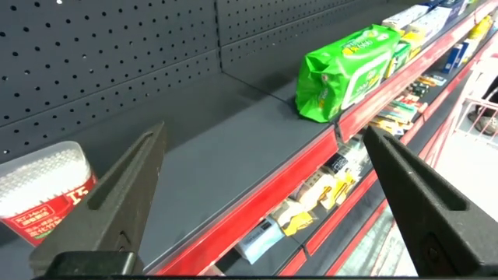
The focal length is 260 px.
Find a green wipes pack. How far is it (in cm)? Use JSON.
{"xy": [345, 69], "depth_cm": 37.0}
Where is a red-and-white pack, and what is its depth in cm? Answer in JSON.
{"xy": [42, 190], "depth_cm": 26.5}
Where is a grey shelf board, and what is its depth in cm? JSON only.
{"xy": [225, 155], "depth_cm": 38.0}
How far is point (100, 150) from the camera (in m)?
0.410
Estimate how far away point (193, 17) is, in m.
0.530
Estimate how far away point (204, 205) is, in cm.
31.2
